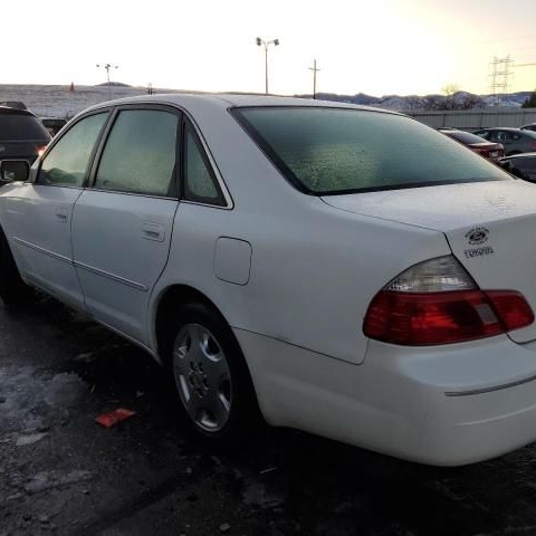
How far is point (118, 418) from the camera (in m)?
3.043
